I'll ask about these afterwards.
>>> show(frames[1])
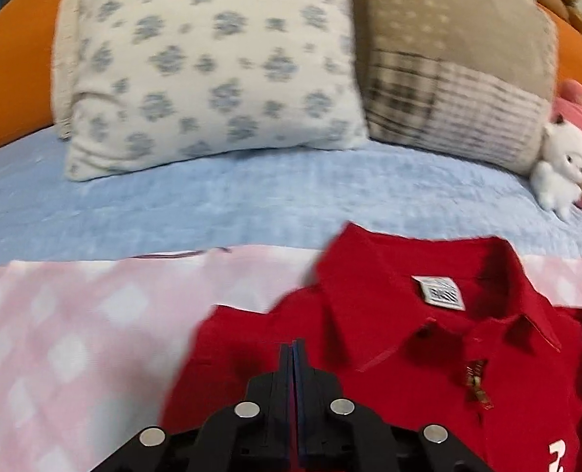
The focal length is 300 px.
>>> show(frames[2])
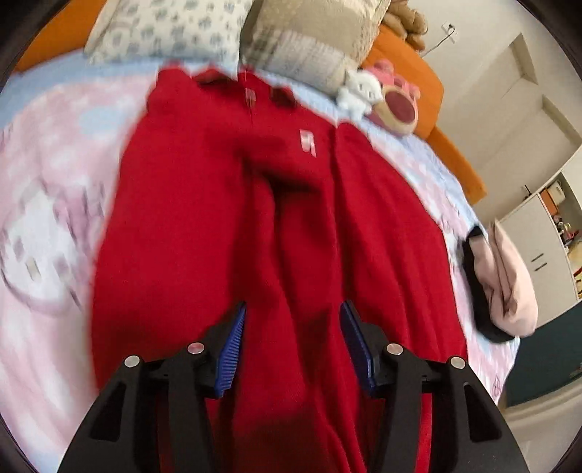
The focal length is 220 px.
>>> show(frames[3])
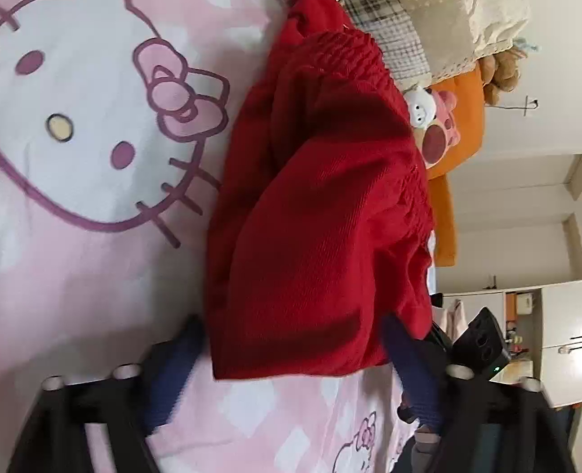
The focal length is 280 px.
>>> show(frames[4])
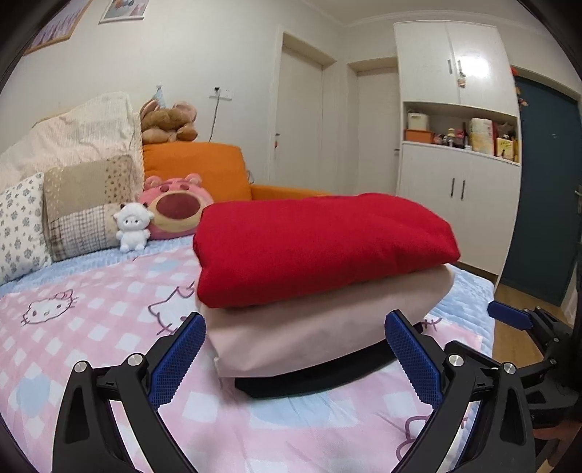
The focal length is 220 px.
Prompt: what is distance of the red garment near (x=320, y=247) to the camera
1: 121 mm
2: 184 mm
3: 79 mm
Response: 2: 184 mm

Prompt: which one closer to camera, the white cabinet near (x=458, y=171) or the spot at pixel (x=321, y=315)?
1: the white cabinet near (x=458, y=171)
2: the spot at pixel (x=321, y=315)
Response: 2: the spot at pixel (x=321, y=315)

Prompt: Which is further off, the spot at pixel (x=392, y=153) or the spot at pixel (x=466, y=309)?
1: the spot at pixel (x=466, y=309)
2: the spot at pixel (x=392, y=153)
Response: 2: the spot at pixel (x=392, y=153)

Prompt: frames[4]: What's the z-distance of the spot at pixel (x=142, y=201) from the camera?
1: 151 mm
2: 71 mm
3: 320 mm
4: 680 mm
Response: 4: 680 mm

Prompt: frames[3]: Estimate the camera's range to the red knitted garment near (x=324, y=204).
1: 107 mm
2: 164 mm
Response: 1: 107 mm

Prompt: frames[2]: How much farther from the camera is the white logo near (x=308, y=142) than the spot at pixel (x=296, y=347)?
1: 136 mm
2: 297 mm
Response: 1: 136 mm

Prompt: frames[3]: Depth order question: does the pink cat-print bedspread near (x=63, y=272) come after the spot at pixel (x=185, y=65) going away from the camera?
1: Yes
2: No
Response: 2: No

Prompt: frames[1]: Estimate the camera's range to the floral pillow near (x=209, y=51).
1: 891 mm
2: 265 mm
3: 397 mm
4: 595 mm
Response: 2: 265 mm

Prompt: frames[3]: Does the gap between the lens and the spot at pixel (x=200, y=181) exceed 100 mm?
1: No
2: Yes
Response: 2: Yes

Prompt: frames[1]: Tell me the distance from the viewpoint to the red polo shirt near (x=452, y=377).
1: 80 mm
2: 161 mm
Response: 2: 161 mm

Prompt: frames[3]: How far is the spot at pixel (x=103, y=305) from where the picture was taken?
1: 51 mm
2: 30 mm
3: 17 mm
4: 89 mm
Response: 4: 89 mm

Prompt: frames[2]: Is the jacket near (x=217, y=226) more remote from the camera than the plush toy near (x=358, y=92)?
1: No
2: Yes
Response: 1: No

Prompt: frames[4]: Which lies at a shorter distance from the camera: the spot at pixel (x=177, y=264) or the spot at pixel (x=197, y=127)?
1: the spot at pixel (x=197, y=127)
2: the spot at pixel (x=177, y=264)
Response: 2: the spot at pixel (x=177, y=264)

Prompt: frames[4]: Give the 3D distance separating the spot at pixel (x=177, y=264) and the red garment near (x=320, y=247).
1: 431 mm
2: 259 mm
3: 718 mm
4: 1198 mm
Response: 1: 431 mm

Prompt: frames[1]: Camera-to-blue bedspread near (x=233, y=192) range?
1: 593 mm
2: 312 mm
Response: 2: 312 mm

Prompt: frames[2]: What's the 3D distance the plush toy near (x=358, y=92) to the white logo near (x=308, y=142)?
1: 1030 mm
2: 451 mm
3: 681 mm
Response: 2: 451 mm

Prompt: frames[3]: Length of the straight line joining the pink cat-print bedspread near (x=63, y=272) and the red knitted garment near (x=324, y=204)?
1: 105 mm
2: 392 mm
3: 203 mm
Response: 1: 105 mm

